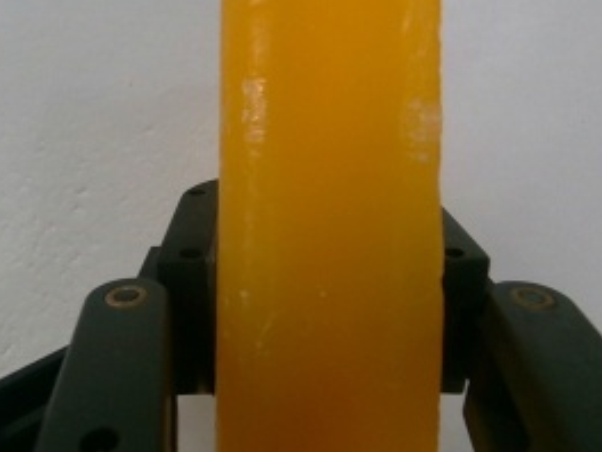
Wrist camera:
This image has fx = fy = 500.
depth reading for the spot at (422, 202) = 3.0 inches
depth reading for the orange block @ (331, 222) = 2.9 inches
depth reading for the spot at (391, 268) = 2.9 inches
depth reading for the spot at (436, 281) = 3.0 inches
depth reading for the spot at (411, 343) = 3.0 inches
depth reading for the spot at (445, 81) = 5.4 inches
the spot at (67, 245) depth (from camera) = 4.9 inches
